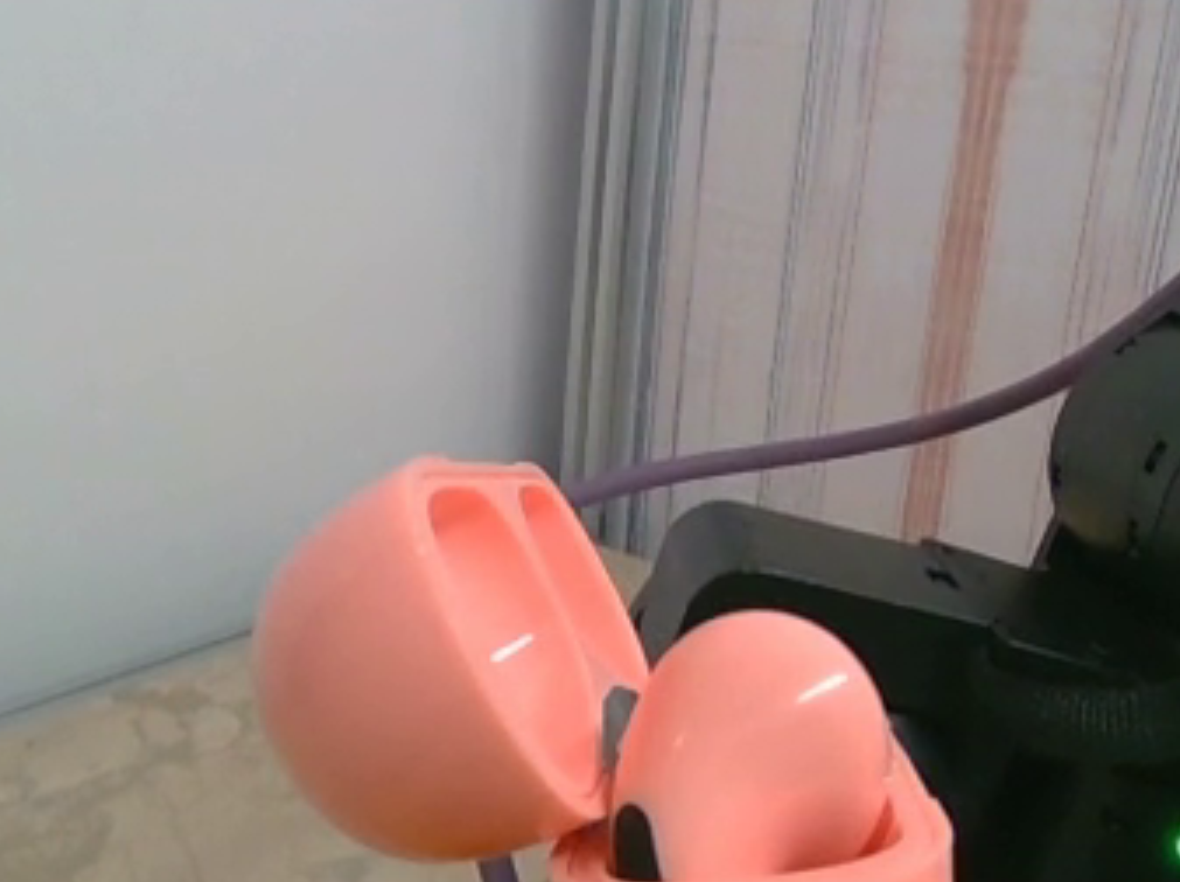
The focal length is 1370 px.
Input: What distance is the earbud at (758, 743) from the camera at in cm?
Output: 7.2 centimetres or so.
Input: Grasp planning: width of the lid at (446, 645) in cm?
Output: That'd be about 2.4 centimetres.
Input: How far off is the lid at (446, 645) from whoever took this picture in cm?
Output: It's about 7.4 centimetres away.
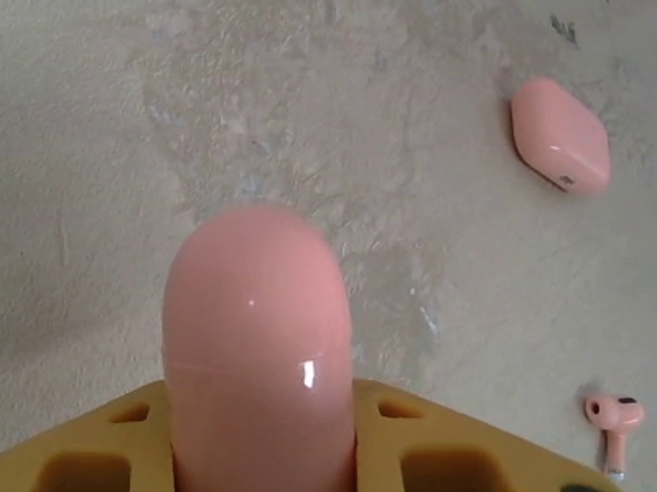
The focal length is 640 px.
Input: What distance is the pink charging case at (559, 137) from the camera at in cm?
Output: 27.7 centimetres or so.
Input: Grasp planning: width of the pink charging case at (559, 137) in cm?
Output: That'd be about 5.8 centimetres.
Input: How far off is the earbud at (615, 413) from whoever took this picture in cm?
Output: It's about 24.7 centimetres away.
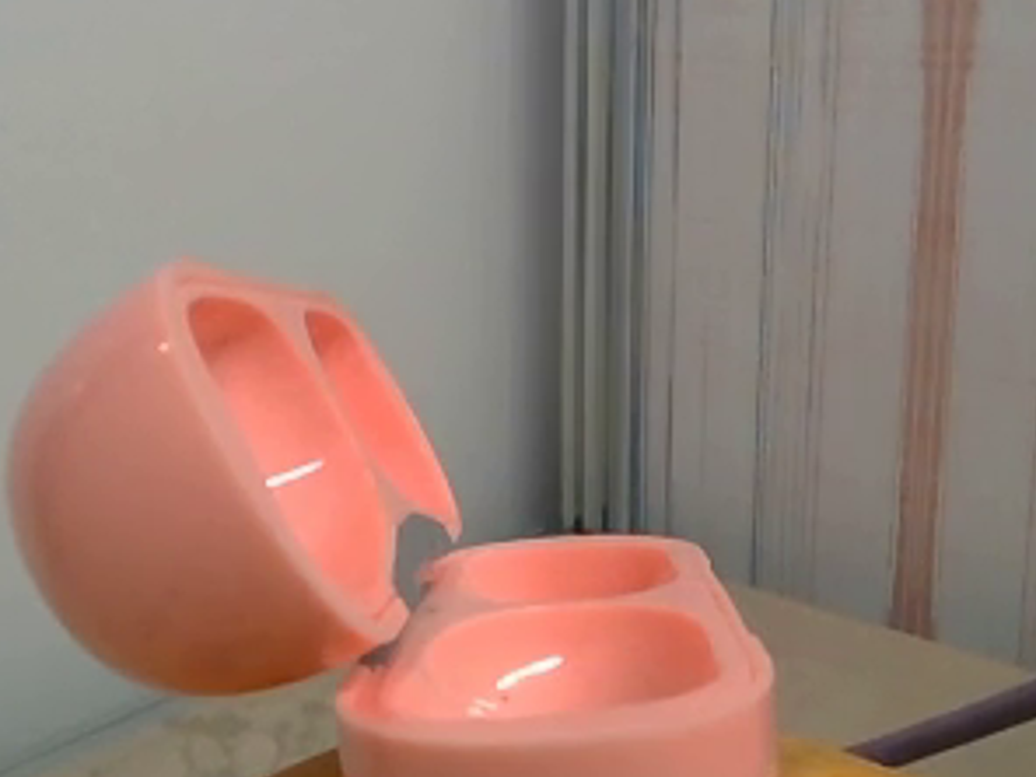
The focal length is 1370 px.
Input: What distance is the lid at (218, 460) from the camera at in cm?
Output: 5.9 centimetres or so.
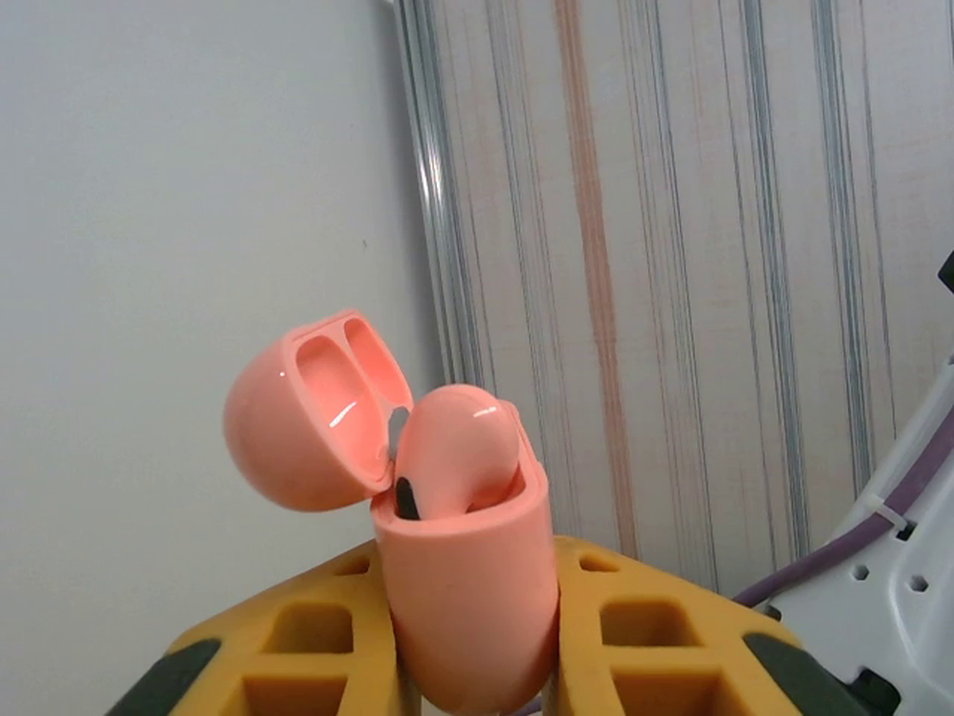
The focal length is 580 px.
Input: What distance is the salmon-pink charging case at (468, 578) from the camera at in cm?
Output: 6.0 centimetres or so.
